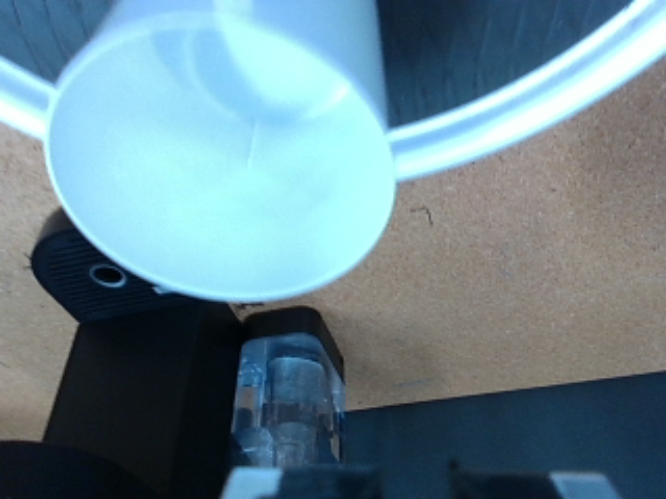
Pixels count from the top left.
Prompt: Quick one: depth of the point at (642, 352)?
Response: The point at (642, 352) sits about 65.6cm away.

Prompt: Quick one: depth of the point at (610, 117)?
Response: The point at (610, 117) sits about 43.5cm away.

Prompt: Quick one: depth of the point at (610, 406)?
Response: The point at (610, 406) sits about 68.2cm away.

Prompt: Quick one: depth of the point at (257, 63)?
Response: The point at (257, 63) sits about 19.6cm away.

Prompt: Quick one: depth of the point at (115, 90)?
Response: The point at (115, 90) sits about 15.6cm away.

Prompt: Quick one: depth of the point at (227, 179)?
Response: The point at (227, 179) sits about 18.3cm away.

